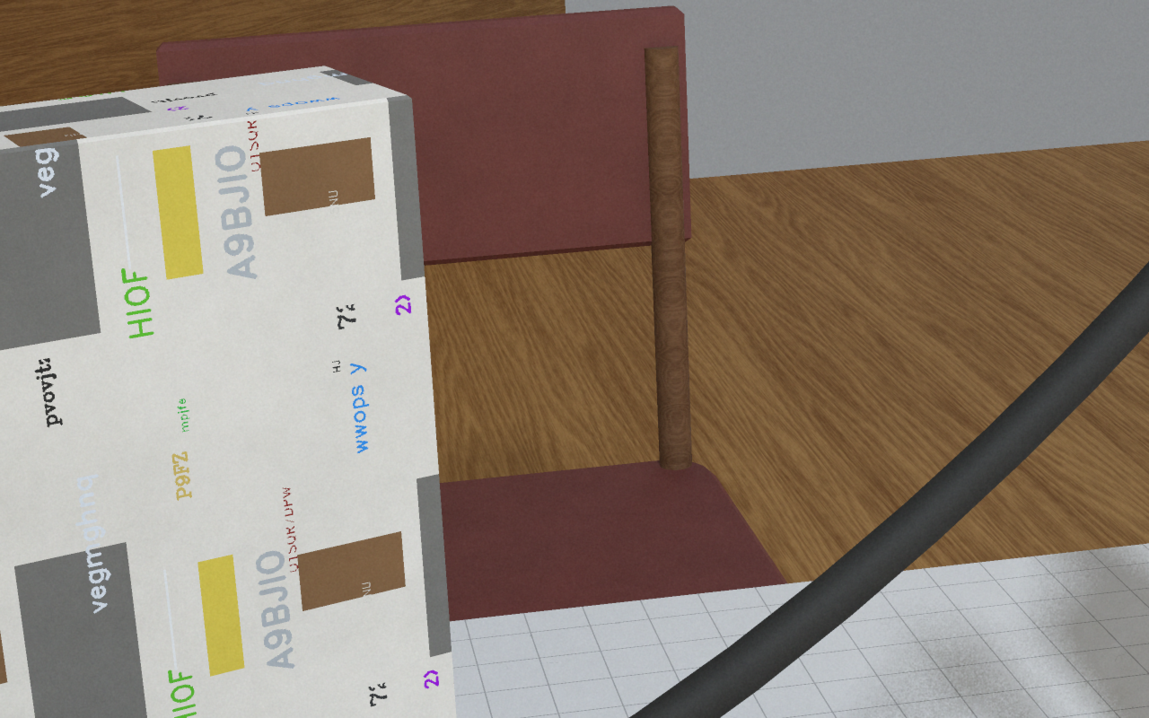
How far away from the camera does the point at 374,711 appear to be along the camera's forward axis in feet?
1.677

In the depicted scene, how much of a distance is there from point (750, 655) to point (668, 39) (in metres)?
1.367

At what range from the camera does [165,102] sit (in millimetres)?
482

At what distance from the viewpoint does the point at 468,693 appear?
0.830m

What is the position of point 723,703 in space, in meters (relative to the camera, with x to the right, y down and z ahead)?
(0.026, 0.060, 0.364)

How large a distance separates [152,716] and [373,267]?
0.116 metres

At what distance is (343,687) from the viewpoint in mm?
506

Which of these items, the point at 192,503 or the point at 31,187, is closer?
the point at 31,187

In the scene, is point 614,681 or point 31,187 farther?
point 614,681

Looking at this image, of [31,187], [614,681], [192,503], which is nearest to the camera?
[31,187]

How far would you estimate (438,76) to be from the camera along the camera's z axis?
5.499 ft

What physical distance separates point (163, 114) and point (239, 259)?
3.7 centimetres

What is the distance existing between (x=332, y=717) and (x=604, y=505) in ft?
3.999

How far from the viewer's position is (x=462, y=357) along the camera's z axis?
145.50 inches

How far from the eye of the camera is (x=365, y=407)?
1.608ft

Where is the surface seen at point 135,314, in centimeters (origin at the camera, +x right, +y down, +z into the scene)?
(-9.6, -1.0, 45.9)

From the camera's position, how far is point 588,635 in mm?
876

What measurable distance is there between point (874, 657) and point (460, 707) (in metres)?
0.167

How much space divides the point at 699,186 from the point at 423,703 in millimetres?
4421

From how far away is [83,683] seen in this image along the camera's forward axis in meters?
0.475

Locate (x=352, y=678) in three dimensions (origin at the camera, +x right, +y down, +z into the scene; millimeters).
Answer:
(-54, 77, 506)

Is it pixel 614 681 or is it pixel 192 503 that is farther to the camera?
pixel 614 681

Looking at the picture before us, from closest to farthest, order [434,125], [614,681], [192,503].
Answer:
1. [192,503]
2. [614,681]
3. [434,125]
